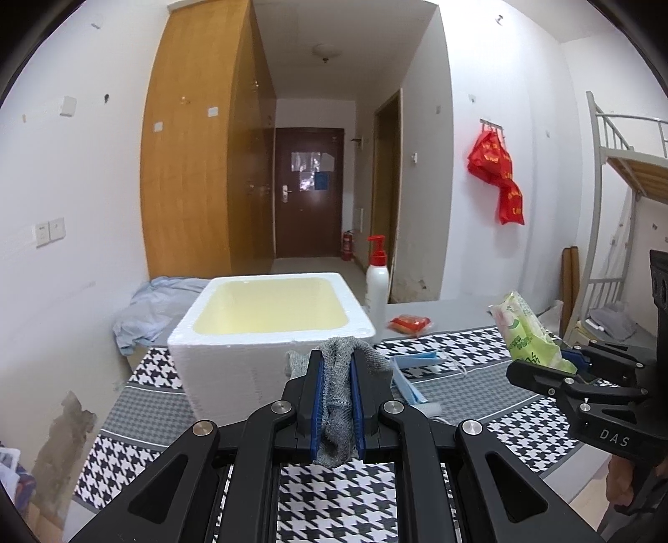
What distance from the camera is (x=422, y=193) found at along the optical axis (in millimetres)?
1650

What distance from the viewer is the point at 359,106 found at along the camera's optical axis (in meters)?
3.04

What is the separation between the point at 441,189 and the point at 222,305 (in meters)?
1.51

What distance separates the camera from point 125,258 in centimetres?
105.3

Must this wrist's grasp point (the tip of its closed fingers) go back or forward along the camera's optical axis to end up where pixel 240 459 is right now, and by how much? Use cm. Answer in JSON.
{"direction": "back", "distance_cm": 7.8}

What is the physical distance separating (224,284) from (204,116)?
1.33 metres

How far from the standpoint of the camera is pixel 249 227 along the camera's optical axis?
6.221 feet

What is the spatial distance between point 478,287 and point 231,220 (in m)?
1.63

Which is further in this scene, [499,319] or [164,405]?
[164,405]

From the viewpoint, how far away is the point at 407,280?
80.19 inches

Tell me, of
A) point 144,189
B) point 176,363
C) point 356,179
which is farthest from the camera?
point 356,179

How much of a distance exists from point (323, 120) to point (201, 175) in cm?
289.2

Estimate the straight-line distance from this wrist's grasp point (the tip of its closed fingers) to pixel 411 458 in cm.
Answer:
7.8

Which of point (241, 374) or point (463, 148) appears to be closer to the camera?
point (241, 374)

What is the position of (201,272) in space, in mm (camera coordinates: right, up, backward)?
(-802, 110, -1379)

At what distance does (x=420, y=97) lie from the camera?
143.2cm

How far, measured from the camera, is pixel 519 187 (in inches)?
52.09

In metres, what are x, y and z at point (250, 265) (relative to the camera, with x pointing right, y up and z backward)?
(-0.685, 0.198, -1.974)

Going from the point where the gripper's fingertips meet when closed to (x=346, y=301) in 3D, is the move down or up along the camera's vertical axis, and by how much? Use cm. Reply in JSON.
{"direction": "up", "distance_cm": 2.3}

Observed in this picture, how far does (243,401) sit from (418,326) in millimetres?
386

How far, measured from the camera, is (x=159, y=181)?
1130 millimetres

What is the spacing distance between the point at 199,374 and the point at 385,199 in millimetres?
2843

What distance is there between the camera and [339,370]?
0.11 meters

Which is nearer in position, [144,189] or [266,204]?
[144,189]

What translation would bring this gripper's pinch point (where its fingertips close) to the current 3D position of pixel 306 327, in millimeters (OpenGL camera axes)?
(-41, -17, -226)

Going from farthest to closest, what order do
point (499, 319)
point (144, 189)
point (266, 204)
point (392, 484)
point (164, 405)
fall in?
point (266, 204) → point (144, 189) → point (164, 405) → point (392, 484) → point (499, 319)

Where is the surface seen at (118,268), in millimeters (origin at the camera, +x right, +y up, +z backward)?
(-1139, 114, -985)
